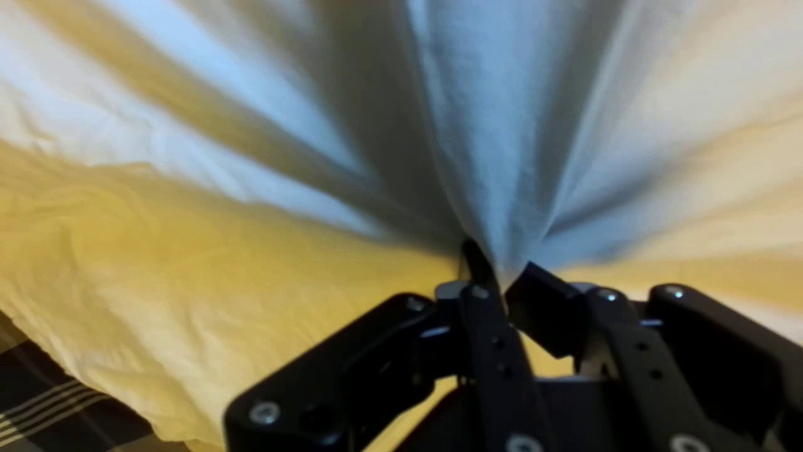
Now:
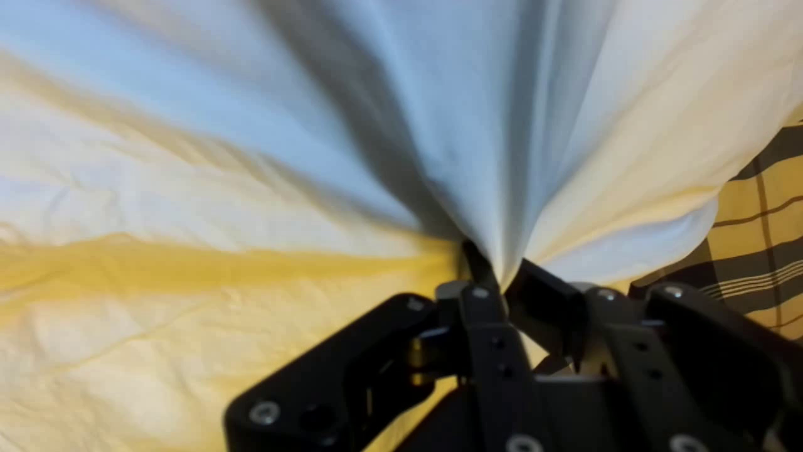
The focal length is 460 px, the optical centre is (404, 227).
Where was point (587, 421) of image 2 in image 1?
on the gripper
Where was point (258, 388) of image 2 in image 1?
on the gripper
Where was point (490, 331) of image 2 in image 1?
on the gripper
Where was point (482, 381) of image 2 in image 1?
on the gripper
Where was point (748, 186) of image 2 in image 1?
out of view
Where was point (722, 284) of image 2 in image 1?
out of view
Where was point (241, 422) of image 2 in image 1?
on the gripper
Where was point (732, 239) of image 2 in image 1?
out of view
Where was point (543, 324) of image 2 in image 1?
on the gripper
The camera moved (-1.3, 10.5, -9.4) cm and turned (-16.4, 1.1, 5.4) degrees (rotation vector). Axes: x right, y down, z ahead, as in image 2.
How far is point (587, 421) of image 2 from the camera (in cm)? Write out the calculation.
Same point in image 1: it moves with the camera, so can't triangulate
Depth ≈ 8.4 cm
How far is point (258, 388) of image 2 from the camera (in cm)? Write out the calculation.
Same point in image 1: it moves with the camera, so can't triangulate
Depth ≈ 9.1 cm
